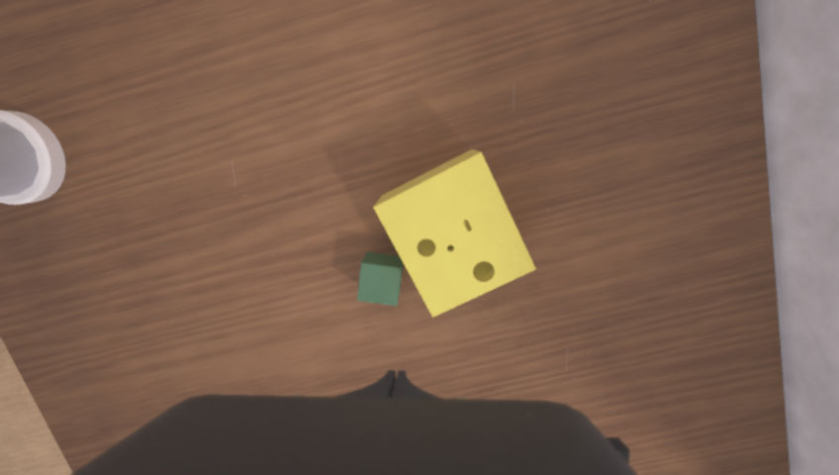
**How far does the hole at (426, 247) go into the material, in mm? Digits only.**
15

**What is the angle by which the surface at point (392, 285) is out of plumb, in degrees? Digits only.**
90

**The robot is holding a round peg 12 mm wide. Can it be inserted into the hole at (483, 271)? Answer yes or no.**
yes

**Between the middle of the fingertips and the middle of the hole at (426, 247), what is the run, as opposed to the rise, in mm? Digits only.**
18

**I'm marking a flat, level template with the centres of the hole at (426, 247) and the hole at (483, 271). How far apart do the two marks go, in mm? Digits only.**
54

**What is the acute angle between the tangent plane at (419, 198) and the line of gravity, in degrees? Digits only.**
90

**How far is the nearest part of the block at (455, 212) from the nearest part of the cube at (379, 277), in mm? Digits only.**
10

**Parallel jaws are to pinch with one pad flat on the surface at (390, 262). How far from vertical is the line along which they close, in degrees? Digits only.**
88

